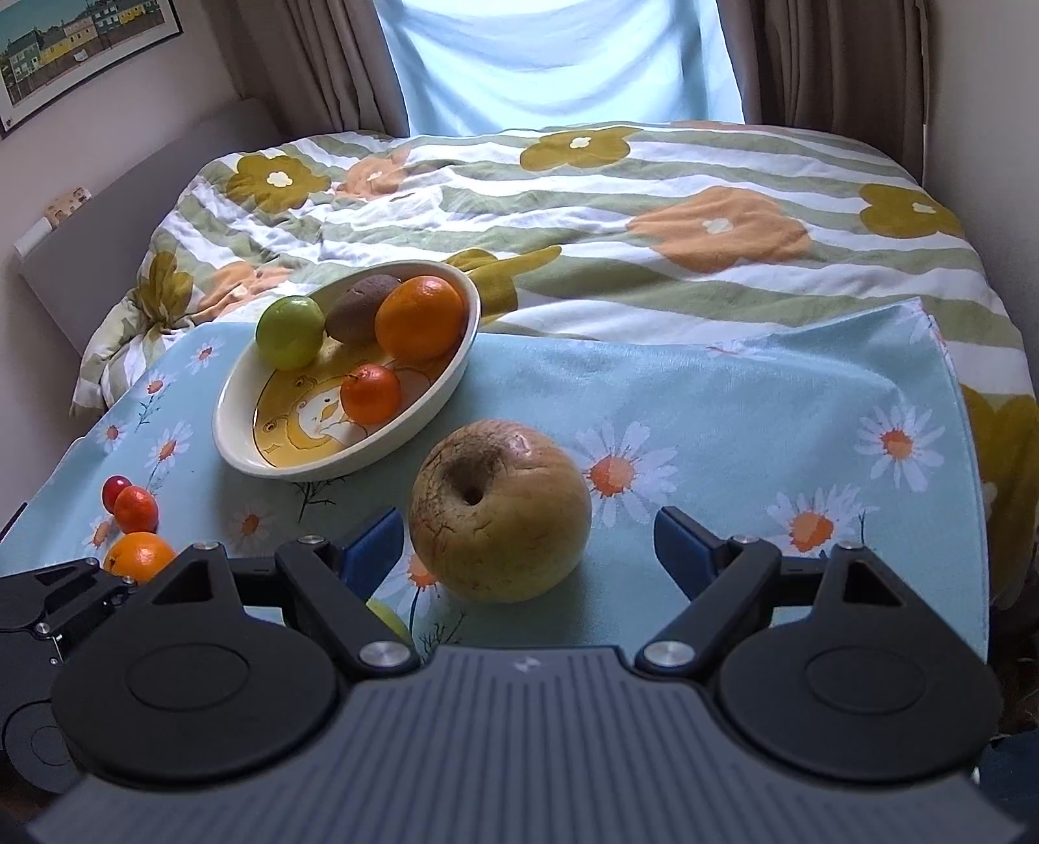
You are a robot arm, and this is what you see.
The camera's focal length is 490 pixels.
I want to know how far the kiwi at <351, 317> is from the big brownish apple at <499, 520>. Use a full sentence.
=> The distance separating the kiwi at <351, 317> and the big brownish apple at <499, 520> is roughly 218 mm.
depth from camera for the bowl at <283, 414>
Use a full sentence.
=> The estimated depth of the bowl at <283, 414> from the camera is 304 mm.
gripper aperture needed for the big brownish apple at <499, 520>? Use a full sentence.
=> The real width of the big brownish apple at <499, 520> is roughly 59 mm.
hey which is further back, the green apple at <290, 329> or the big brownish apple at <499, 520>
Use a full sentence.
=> Looking at the green apple at <290, 329> and the big brownish apple at <499, 520>, the one further back is the green apple.
